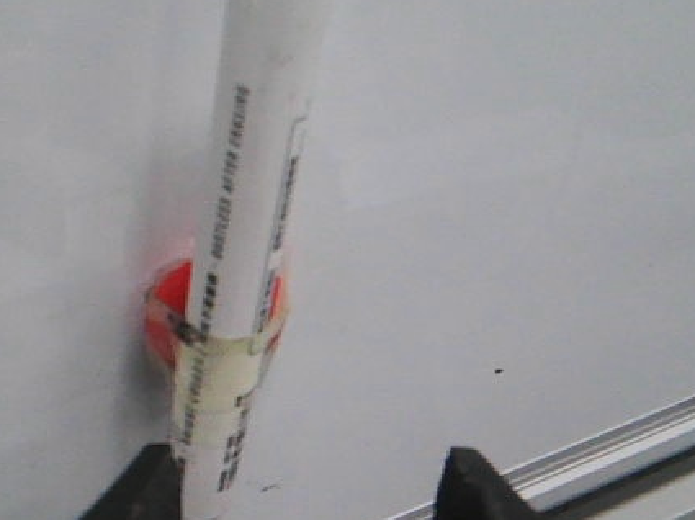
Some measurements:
The spot at pixel column 684, row 167 sits 0.214 m from the camera.
In terms of distance to the camera, between the spot at pixel column 254, row 293 and the spot at pixel column 479, row 54 the larger belongs to the spot at pixel column 479, row 54.
Depth-wise, of the spot at pixel column 461, row 329 and the spot at pixel column 231, row 424, the nearer is the spot at pixel column 231, row 424.
The spot at pixel column 633, row 493 has a depth from the camera of 0.305 m.
The distance separating the spot at pixel column 684, row 167 and the spot at pixel column 479, row 54 is roughly 0.078 m.
The camera sees the spot at pixel column 641, row 192 at a depth of 0.212 m.
